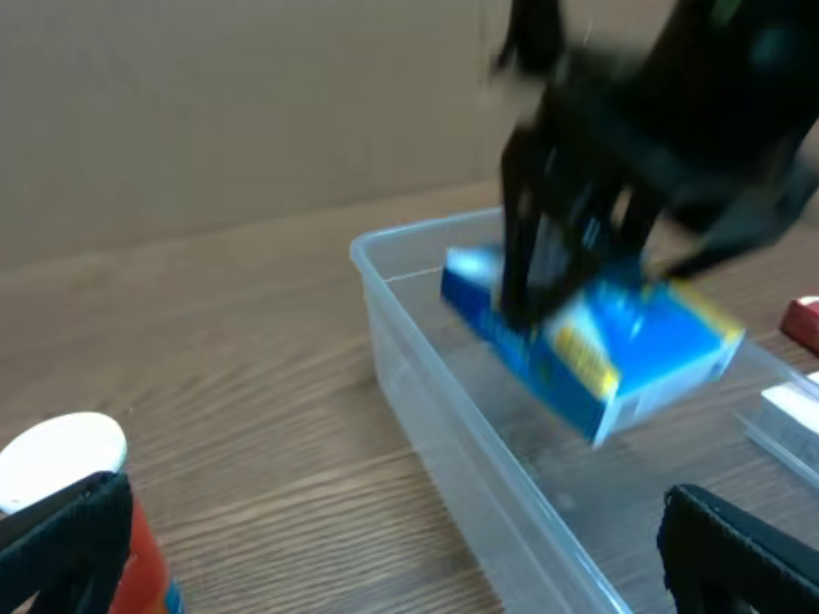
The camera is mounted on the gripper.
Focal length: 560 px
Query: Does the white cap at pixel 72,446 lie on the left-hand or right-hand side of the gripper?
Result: Hmm, left.
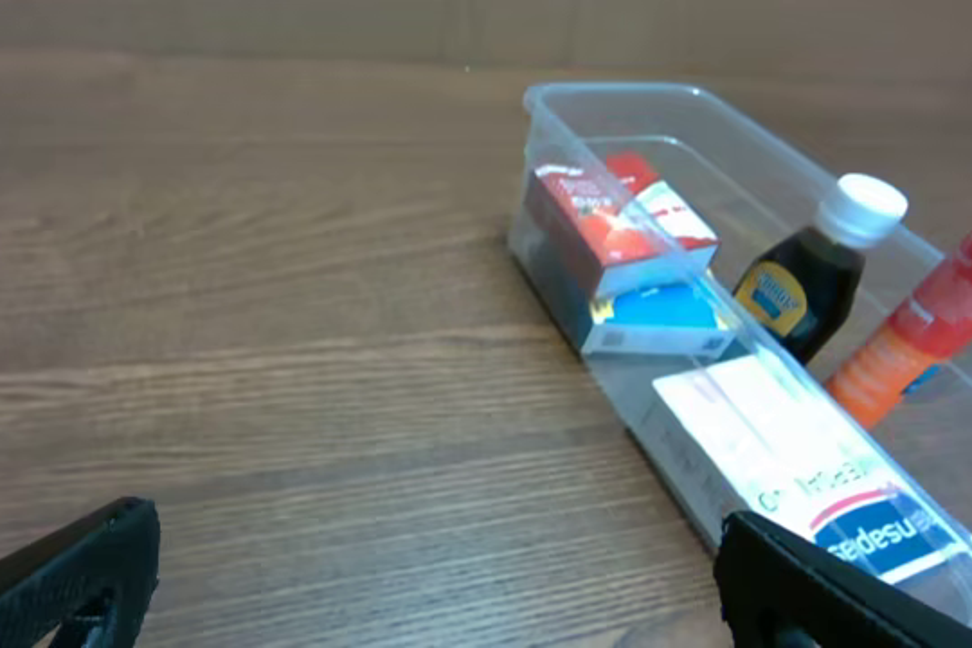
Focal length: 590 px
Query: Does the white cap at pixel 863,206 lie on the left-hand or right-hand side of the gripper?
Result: Hmm, right.
